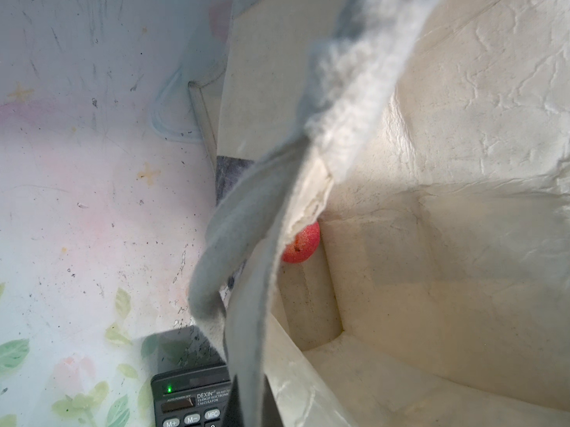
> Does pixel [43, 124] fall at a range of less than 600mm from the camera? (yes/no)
Yes
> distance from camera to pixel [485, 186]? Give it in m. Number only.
0.261
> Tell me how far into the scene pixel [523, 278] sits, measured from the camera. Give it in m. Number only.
0.248
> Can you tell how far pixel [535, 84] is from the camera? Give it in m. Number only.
0.223
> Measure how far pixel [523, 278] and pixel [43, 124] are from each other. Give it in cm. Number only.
46.0
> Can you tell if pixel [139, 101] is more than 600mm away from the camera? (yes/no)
No
